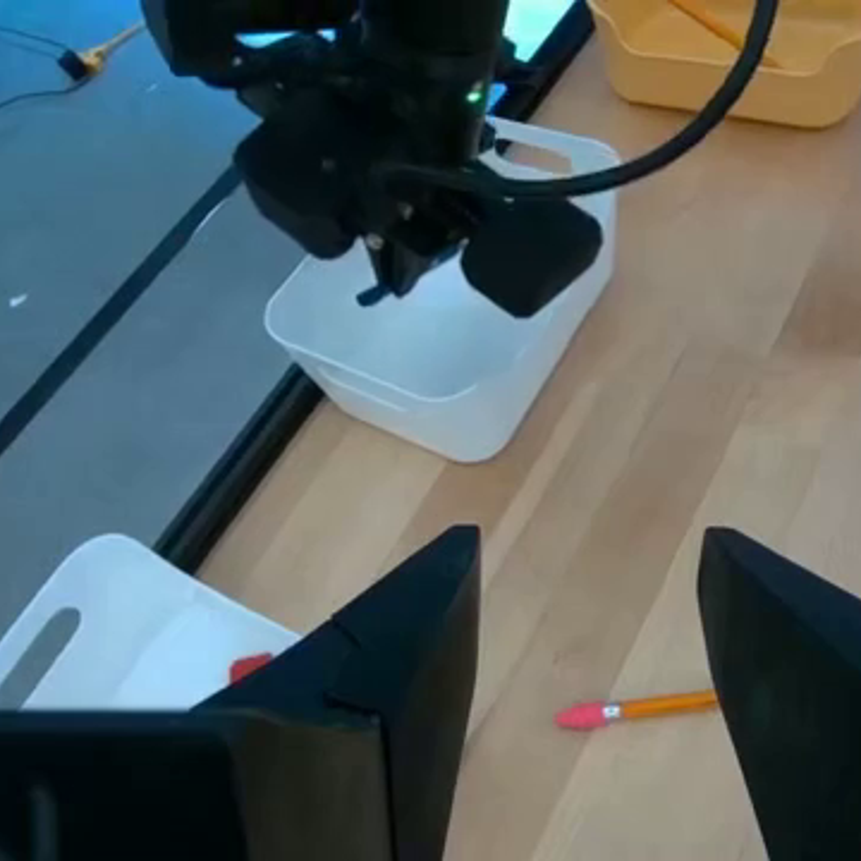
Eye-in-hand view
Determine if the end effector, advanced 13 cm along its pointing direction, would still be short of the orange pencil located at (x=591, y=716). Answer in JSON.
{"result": true}
